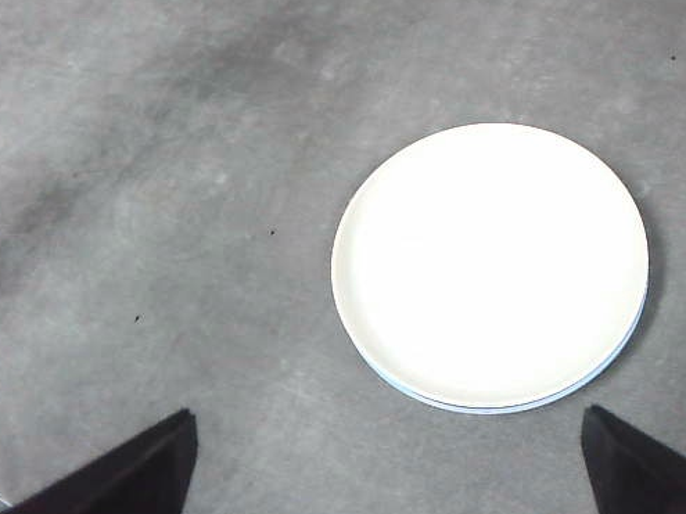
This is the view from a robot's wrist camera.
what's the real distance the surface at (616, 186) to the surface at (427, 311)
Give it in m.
0.150 m
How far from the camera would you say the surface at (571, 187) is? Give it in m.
0.427 m
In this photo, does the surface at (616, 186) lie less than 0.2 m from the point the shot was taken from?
no
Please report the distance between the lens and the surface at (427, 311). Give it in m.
0.422 m
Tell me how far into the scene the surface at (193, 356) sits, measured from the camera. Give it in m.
0.462 m
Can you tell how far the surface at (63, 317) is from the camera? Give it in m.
0.515 m
